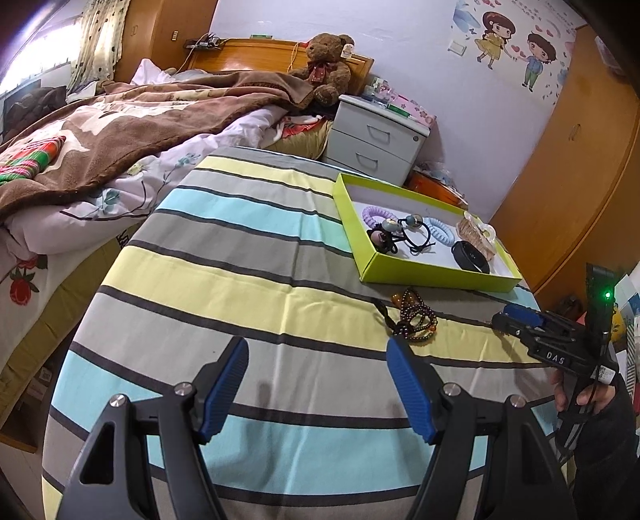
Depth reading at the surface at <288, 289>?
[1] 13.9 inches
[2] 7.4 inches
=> [2]
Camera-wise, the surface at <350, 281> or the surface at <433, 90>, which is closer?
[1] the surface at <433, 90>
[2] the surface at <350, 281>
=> [2]
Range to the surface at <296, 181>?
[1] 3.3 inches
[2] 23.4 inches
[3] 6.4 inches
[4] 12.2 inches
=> [4]
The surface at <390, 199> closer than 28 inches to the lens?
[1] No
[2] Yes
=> [2]
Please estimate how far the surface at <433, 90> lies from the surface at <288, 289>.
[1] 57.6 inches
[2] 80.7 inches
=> [1]
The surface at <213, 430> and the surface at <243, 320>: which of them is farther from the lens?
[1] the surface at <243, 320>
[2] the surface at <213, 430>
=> [1]
